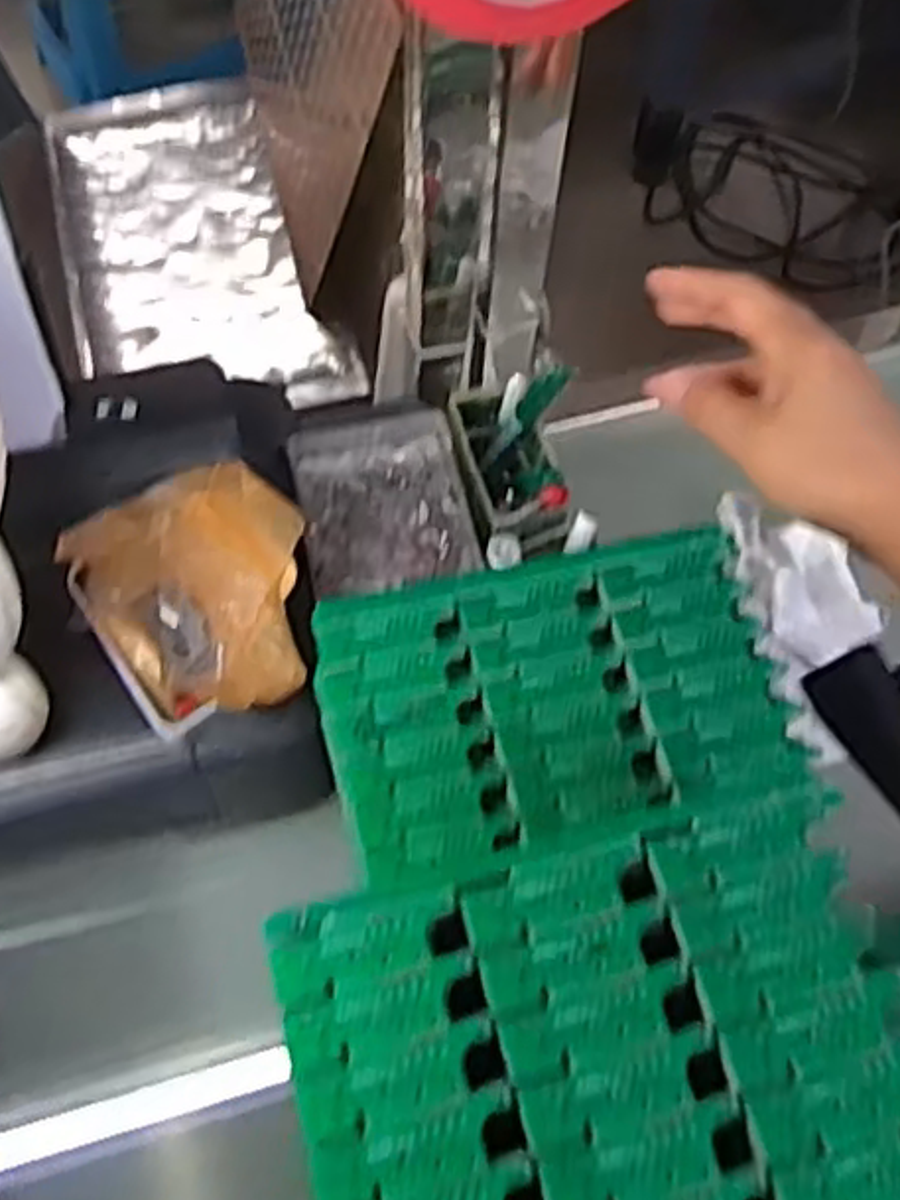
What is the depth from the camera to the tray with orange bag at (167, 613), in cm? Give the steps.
Edges: (158, 483), (268, 709)
True span across the view ≈ 10.9 cm
Apparent span = √((268 − 158)² + (709 − 483)²) = 251 px
Focal length ≈ 1160 px
Distance = focal length × true span / apparent span = 1160 × 10.9 / 251 = 50.4 cm
